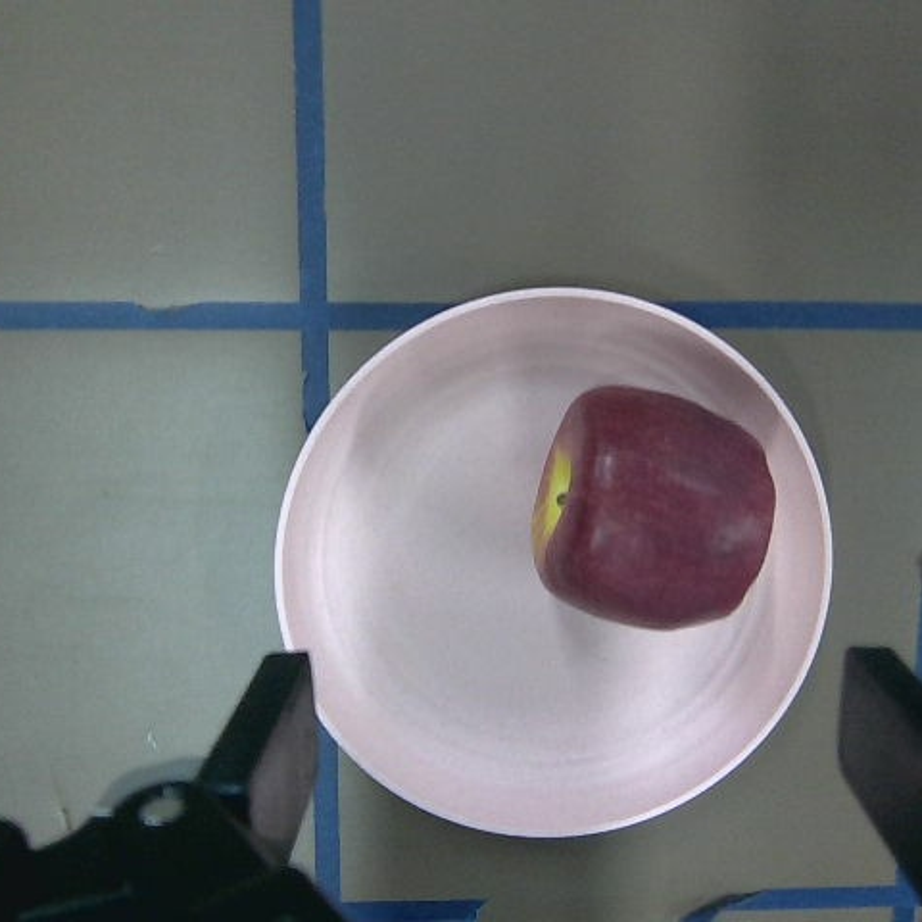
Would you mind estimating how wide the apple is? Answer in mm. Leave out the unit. 77
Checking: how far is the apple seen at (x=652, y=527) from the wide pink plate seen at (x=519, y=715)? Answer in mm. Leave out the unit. 124
